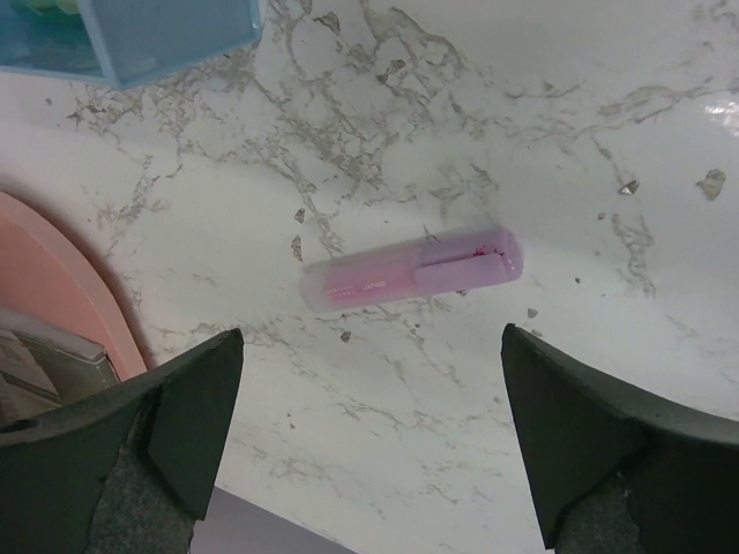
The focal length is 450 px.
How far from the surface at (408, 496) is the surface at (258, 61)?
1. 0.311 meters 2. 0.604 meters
1.
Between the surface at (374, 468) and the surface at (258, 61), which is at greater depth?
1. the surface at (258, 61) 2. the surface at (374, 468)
2.
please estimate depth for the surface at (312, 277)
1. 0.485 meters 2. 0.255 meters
2.
